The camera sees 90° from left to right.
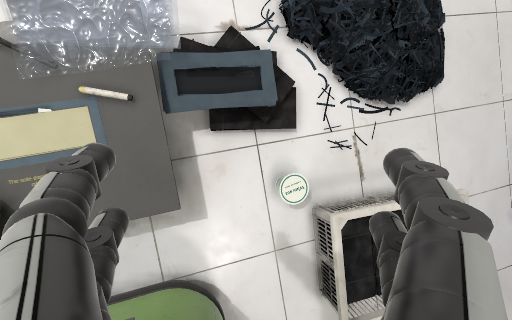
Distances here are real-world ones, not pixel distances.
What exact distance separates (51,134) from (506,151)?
1.332 meters

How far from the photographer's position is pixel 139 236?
63.2 cm

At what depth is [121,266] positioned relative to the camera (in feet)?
2.053

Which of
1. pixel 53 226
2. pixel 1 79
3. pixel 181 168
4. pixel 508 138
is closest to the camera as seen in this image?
pixel 53 226

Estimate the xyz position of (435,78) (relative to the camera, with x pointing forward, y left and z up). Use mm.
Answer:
(768, -535, 243)

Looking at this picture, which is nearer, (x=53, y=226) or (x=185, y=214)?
(x=53, y=226)

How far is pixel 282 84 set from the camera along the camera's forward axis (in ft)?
2.160

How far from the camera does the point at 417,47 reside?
2.274ft

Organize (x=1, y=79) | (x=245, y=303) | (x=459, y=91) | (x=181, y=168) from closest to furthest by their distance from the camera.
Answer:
(x=1, y=79) < (x=181, y=168) < (x=245, y=303) < (x=459, y=91)

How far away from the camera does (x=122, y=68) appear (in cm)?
47.7

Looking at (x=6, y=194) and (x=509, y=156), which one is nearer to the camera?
(x=6, y=194)

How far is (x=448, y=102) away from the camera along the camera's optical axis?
0.841 meters

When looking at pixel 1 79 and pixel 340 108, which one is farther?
pixel 340 108

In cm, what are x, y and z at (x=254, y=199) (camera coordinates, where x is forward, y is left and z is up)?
(69.9, 0.4, -10.7)

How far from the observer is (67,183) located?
3.37 inches

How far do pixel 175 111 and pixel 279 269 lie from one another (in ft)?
1.667

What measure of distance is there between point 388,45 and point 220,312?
2.585 ft

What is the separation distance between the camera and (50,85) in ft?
1.479

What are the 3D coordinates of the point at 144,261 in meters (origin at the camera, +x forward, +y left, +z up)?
(0.638, 0.276, -0.251)

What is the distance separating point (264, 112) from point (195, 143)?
0.192m

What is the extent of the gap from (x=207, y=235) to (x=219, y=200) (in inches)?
3.78

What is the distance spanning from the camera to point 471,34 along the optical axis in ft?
2.790

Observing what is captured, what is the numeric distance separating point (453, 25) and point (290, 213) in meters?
0.803
